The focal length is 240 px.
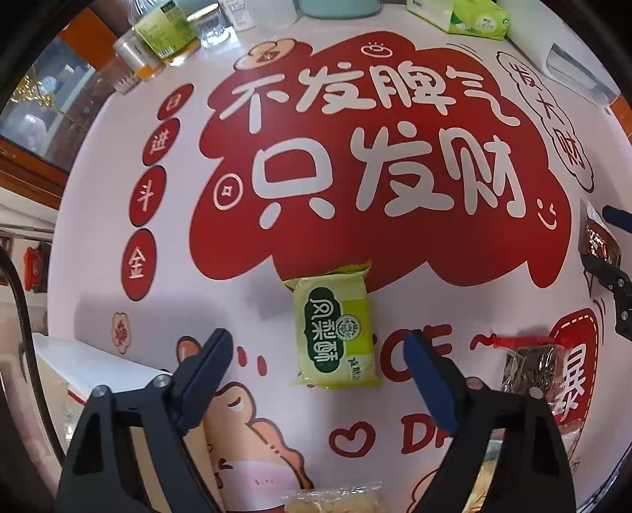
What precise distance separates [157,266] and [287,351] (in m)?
0.125

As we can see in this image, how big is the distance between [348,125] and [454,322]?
0.503 ft

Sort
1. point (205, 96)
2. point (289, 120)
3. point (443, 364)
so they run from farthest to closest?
1. point (205, 96)
2. point (289, 120)
3. point (443, 364)

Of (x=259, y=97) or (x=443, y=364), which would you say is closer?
(x=443, y=364)

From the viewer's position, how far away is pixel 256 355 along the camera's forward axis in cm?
14.2

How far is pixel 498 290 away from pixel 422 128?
126 millimetres

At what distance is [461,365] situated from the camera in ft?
0.394

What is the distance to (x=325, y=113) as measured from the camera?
162 millimetres

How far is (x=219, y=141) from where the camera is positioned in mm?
175

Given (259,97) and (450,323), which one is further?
(259,97)

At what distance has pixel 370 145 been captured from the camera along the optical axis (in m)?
0.151

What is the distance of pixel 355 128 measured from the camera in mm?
155

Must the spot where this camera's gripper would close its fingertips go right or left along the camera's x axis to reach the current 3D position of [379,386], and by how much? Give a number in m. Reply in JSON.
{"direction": "right", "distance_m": 0.038}

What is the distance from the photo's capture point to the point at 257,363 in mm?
141

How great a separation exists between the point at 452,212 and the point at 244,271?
0.456 feet

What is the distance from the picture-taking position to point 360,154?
151mm

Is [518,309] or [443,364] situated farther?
[518,309]

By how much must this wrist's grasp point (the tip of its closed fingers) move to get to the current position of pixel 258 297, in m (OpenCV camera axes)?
(-0.034, -0.016, 0.017)

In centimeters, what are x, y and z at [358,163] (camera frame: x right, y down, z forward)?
(2.9, -6.9, 15.0)

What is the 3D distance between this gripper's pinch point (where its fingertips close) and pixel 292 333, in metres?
0.017

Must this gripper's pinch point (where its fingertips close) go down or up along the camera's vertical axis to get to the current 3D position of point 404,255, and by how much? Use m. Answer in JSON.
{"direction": "up", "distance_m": 0.042}

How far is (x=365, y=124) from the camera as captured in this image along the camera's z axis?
0.155 metres

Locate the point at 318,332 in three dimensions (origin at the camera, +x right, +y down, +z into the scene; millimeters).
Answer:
(2, 33, 121)

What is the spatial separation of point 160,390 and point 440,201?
0.574 ft

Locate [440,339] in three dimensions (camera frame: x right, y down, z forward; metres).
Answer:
(0.074, 0.043, 0.125)

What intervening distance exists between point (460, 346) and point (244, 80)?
0.295m

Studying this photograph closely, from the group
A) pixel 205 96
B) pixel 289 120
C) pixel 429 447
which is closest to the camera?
pixel 429 447
